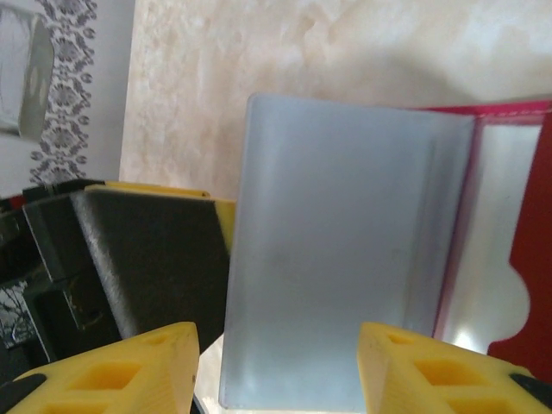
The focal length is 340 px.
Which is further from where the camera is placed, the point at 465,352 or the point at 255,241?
the point at 255,241

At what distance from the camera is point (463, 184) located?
0.331ft

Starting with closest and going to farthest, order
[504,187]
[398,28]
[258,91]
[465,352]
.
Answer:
[465,352] → [504,187] → [398,28] → [258,91]

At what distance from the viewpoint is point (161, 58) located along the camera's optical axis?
338 mm

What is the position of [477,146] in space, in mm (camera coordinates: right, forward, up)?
(59, 99, 19)

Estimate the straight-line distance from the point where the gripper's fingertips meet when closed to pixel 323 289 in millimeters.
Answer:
19

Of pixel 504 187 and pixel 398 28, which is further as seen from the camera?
pixel 398 28

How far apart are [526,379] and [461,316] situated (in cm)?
4.0

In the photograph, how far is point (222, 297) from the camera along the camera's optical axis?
0.101m

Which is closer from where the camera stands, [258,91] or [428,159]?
[428,159]

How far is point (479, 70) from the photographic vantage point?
9.9 cm

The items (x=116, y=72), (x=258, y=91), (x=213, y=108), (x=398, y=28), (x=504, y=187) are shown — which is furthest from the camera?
(x=116, y=72)

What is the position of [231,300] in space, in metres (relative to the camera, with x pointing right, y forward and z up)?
(-0.013, 0.096, -0.025)

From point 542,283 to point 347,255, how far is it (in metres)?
0.048

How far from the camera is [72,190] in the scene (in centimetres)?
18.0

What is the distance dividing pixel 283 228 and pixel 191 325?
0.035 m

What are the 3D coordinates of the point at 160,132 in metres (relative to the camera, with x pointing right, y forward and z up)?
(-0.115, 0.338, 0.078)

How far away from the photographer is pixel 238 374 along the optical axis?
99 mm

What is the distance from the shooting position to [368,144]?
3.56 inches

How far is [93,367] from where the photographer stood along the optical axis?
0.069m

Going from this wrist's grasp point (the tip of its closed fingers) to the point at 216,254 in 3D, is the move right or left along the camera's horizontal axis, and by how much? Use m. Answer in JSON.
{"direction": "left", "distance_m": 0.018}

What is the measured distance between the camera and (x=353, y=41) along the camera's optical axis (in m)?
0.139

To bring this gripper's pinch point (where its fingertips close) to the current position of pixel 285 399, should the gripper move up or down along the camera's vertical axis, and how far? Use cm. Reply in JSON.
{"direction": "down", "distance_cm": 2.1}

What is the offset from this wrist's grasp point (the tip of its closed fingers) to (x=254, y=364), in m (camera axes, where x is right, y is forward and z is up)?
(-0.007, 0.004, -0.009)

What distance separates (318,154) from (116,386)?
72 mm

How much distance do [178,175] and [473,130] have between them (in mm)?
244

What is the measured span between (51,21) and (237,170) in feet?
1.377
